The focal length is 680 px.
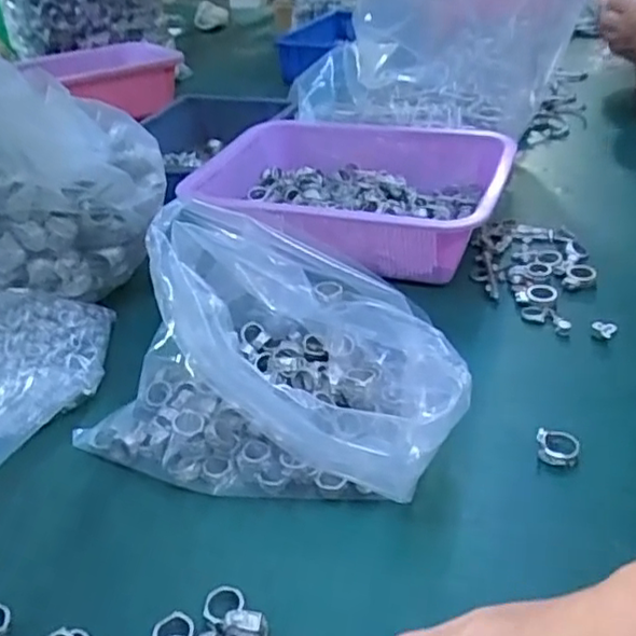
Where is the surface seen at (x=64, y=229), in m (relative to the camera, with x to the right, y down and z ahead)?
(-0.208, -0.073, 0.556)

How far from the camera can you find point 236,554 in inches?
16.02

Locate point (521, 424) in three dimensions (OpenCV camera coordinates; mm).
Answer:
(140, 73, 469)

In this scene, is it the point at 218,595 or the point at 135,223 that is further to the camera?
the point at 135,223

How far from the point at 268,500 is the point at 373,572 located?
8.3cm

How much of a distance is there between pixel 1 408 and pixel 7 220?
0.491 ft

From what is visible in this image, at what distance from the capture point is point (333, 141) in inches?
31.15

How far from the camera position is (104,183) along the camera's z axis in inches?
21.69

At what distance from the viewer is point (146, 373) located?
53.2 centimetres

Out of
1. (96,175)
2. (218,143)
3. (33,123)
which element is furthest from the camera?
(218,143)

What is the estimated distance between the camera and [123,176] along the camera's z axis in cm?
56.3

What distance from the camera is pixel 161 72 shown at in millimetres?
1018

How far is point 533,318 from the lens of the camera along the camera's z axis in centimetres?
57.3

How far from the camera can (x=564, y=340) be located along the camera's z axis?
0.551 metres

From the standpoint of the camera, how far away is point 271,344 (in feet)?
1.825

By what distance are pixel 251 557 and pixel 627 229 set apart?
497 millimetres

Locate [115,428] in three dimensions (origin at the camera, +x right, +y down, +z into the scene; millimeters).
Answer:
(-145, 79, 489)

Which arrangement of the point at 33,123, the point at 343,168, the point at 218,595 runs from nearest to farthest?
the point at 218,595 → the point at 33,123 → the point at 343,168

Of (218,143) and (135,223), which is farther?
(218,143)

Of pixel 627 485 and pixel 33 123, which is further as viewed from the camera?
pixel 33 123

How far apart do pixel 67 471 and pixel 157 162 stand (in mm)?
277

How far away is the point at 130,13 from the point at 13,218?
0.718 metres

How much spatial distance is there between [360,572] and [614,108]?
779 millimetres
